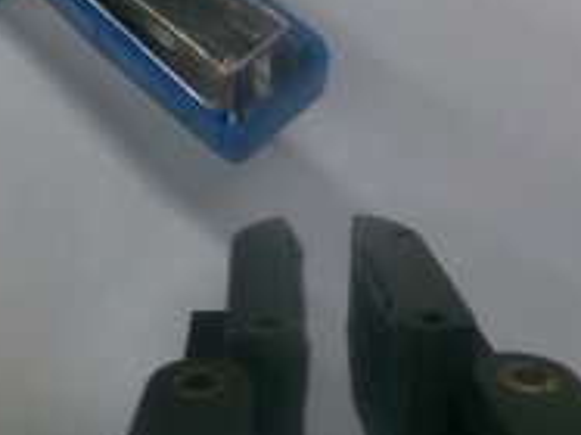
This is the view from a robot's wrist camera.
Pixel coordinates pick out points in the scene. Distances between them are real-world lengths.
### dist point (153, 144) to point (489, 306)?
About 3 in.

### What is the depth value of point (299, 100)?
About 4 in.

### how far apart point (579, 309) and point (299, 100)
About 3 in.

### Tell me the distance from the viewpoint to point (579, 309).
About 5 in.

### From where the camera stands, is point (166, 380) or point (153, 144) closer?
Point (166, 380).

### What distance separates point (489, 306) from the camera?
About 5 in.

